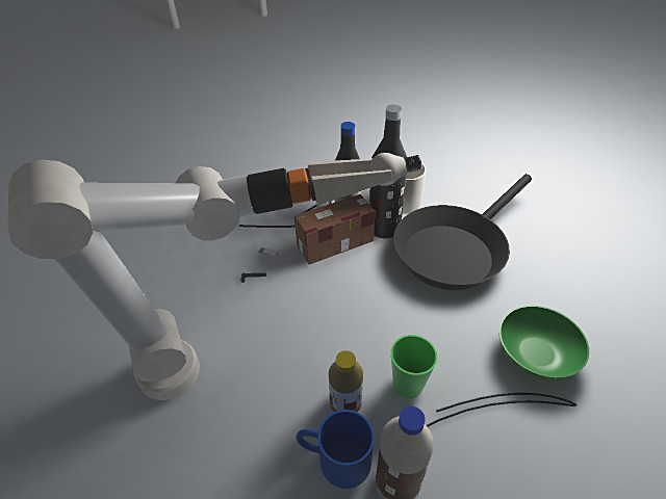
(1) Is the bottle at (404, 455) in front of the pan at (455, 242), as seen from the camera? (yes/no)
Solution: Yes
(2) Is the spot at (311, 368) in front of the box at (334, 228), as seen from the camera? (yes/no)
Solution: Yes
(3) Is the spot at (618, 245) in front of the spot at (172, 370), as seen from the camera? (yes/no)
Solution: No
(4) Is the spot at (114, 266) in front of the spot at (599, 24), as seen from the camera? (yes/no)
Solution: Yes
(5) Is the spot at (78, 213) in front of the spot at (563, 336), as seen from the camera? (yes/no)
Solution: Yes
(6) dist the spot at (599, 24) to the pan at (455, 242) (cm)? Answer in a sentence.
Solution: The direct distance between the spot at (599, 24) and the pan at (455, 242) works out to 151.3 centimetres.
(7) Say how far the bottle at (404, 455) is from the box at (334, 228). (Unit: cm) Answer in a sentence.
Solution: As the crow flies, the bottle at (404, 455) to the box at (334, 228) is 50.9 centimetres.
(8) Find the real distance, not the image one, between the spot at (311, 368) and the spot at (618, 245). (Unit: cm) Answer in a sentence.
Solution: From the spot at (311, 368) to the spot at (618, 245) it is 73.1 centimetres.
